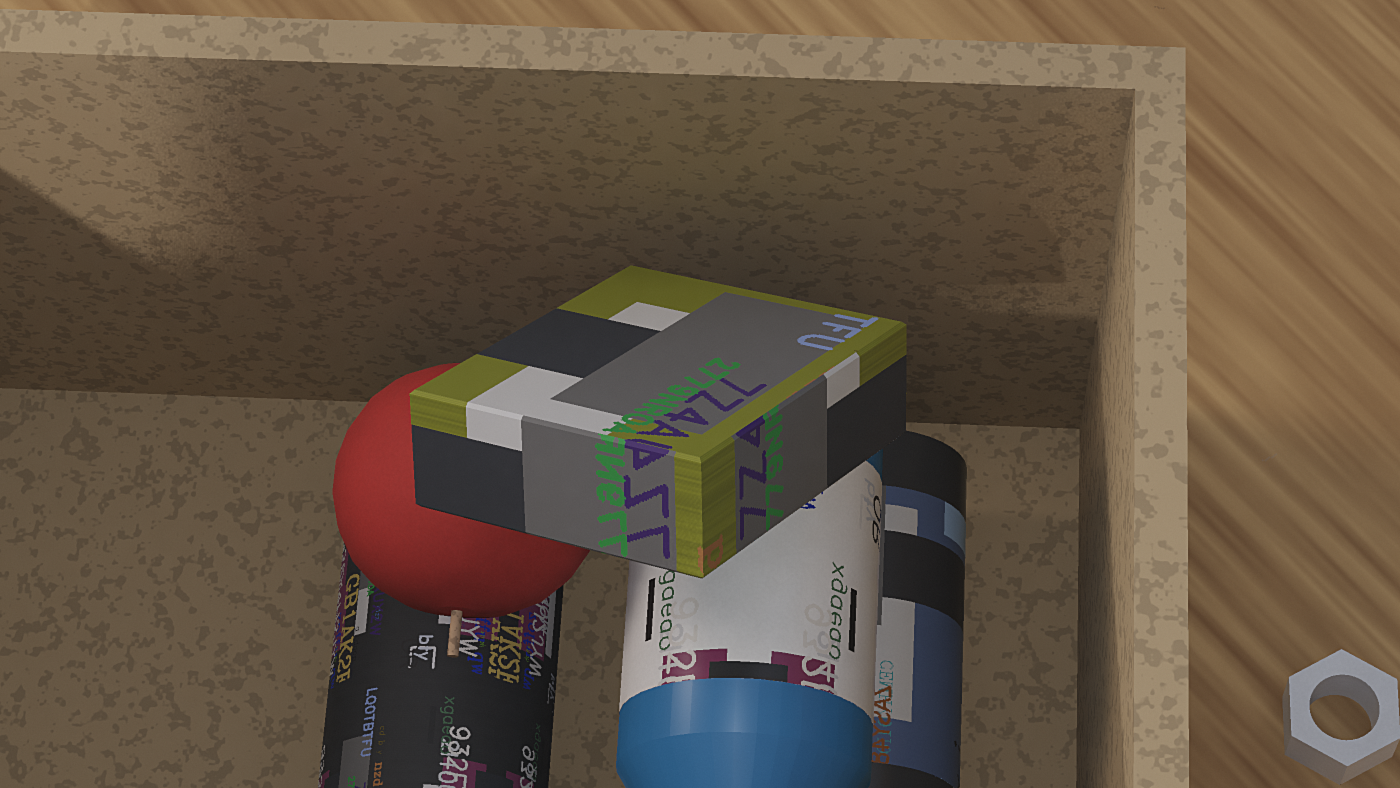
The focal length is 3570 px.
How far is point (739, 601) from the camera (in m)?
0.772
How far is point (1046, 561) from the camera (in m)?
0.878
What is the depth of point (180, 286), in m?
0.849
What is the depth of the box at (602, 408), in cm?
75.6
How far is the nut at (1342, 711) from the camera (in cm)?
87.0
